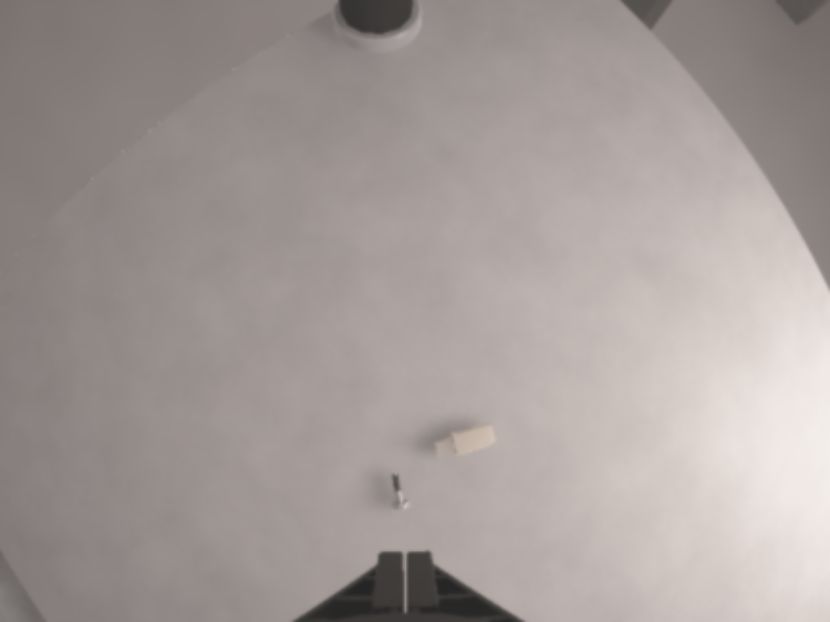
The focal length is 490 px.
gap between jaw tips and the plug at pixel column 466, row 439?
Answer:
26.7 cm.
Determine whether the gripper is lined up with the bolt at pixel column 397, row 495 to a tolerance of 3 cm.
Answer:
No.
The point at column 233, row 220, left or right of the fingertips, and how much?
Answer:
15.2 cm left.
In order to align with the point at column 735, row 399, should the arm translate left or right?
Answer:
Right.
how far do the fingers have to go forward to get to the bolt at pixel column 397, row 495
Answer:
26.4 cm.
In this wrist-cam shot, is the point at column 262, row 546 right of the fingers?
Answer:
No.
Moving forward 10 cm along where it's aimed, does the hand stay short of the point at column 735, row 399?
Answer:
Yes.
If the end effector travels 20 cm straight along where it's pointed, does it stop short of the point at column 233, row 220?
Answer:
Yes.
